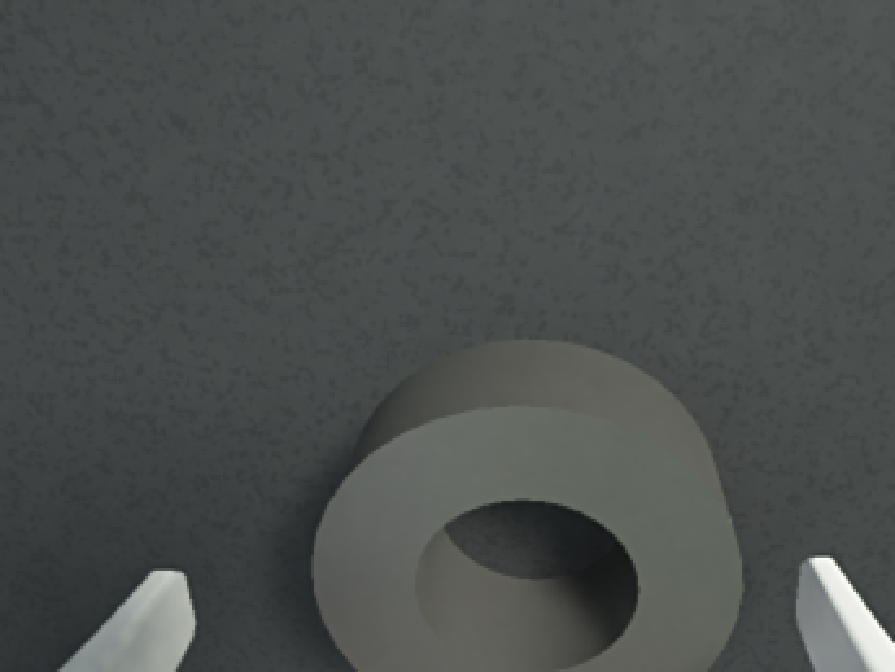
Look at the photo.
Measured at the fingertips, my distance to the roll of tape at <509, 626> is 1.1 centimetres.
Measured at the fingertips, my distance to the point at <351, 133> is 7.1 centimetres.
